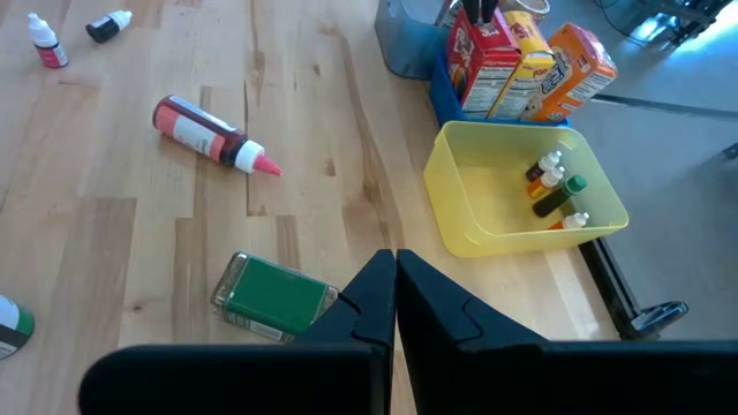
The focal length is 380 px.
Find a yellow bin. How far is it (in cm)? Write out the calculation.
Pixel: (486, 153)
Edges: (429, 192), (605, 175)
Size in pixels = sqrt((605 - 429)**2 + (192 - 175)**2) = 177 px
Physical size ~ 18.9 cm
Depth = focal length * physical size / size in pixels = 380 * 18.9 / 177 = 40.6 cm
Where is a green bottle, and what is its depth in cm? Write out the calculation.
Pixel: (547, 205)
Edges: (535, 213), (583, 178)
Size in pixels = sqrt((583 - 535)**2 + (213 - 178)**2) = 59 px
Physical size ~ 6.6 cm
Depth = focal length * physical size / size in pixels = 380 * 6.6 / 59 = 42.5 cm
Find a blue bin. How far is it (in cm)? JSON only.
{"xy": [444, 99], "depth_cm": 43.5}
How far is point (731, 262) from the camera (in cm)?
147.5
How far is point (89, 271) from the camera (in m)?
0.275
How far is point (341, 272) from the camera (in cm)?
33.0
